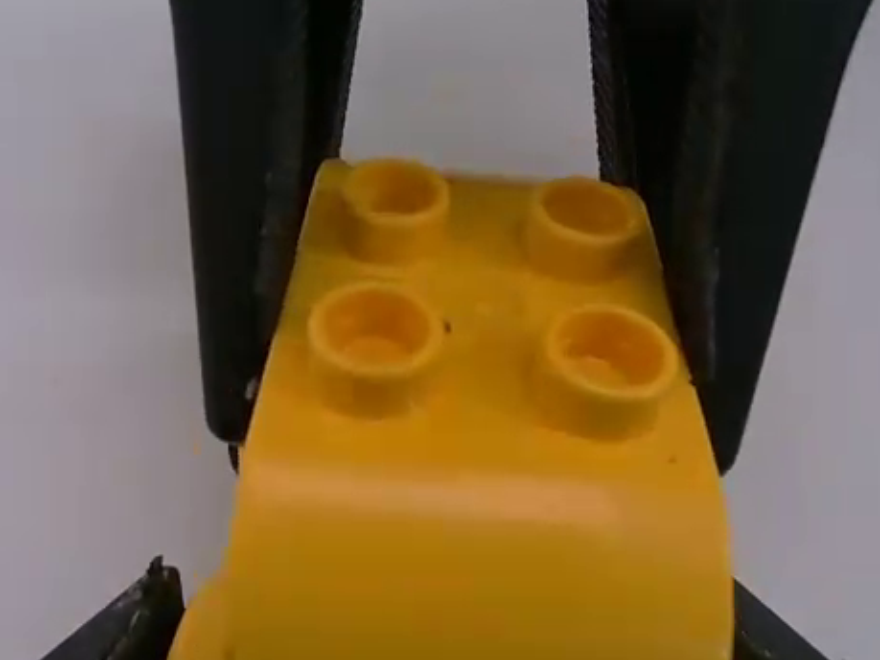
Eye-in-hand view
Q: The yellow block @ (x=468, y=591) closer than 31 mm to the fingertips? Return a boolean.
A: False
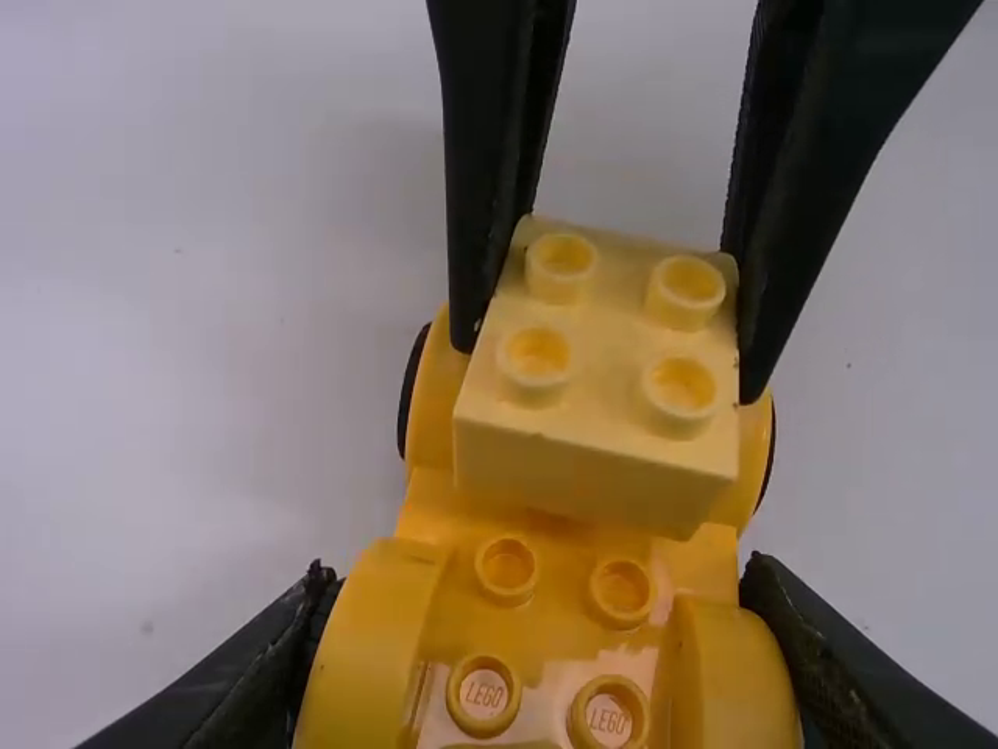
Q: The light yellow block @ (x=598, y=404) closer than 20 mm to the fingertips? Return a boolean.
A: False
